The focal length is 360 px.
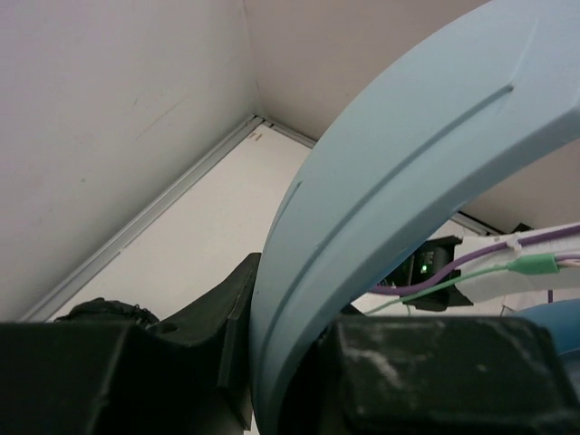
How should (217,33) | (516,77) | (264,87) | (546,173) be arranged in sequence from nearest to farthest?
(516,77)
(546,173)
(217,33)
(264,87)

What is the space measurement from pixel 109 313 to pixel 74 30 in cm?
45.3

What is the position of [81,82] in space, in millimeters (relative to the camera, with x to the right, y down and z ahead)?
(-349, -230, 579)

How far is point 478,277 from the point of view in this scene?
1.245ft

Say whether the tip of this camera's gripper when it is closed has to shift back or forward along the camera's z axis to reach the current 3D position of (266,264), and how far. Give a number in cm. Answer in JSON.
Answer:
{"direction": "back", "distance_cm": 6.1}

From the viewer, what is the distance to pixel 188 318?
0.266 feet

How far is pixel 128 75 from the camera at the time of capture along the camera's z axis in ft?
2.099

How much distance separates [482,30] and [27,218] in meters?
0.741

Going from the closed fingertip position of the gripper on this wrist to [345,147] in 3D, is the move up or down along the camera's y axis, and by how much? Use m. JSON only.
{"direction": "up", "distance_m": 0.033}

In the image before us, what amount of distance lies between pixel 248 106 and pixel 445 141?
3.194 feet

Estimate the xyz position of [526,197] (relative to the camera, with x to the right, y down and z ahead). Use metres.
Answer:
(0.491, -0.053, 0.737)

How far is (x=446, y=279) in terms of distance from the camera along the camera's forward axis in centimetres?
40.1

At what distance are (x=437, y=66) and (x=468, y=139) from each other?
22 millimetres

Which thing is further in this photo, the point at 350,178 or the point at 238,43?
the point at 238,43

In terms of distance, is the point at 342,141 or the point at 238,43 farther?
the point at 238,43

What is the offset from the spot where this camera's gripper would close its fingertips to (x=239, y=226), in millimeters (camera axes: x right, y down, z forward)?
(-109, -8, 626)

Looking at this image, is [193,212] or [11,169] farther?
[193,212]

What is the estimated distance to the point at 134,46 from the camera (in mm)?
624

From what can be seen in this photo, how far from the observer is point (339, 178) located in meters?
0.074

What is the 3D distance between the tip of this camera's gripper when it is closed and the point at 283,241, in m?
0.068

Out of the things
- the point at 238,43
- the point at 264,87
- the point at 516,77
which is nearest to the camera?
the point at 516,77

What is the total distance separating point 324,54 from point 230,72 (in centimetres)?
23.7

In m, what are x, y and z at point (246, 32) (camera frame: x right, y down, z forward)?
(-0.109, -0.447, 0.828)

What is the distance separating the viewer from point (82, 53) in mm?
558

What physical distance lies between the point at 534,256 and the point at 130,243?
70.8 cm

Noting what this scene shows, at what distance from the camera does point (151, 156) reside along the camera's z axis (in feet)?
2.551

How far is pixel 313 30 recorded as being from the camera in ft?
2.426
